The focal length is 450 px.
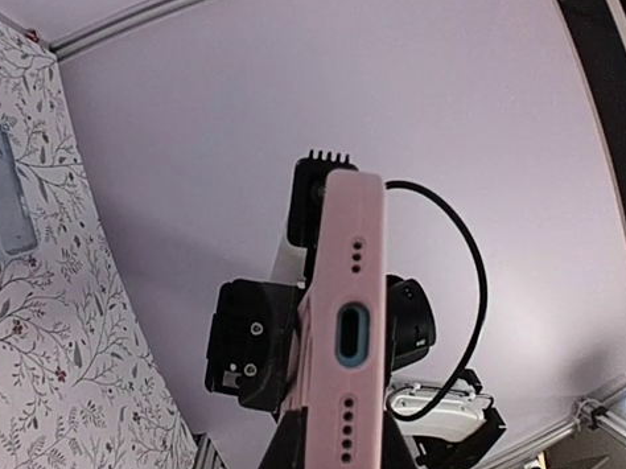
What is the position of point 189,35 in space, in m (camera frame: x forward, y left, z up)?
(0.693, 0.213, 0.334)

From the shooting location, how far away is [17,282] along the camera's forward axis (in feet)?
1.29

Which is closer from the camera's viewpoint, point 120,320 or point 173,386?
point 120,320

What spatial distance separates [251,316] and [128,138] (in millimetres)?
577

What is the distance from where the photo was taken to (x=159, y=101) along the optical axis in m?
0.70

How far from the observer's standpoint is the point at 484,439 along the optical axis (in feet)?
1.49

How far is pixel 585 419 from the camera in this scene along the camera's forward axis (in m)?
0.77

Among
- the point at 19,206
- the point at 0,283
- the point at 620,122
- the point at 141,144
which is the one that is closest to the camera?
the point at 0,283

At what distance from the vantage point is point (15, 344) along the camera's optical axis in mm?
357

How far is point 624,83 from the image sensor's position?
198.0cm

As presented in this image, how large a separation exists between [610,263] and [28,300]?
990mm

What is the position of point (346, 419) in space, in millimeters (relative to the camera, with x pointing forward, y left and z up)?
(66, -5, -29)

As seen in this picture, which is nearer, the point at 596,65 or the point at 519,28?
the point at 519,28

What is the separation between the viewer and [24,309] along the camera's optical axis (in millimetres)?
391

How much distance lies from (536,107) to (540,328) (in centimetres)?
42.6

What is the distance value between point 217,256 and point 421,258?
0.34m

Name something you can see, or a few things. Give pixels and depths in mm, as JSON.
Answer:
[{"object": "pink phone case", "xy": [342, 340], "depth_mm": 71}]

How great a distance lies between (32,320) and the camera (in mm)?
398
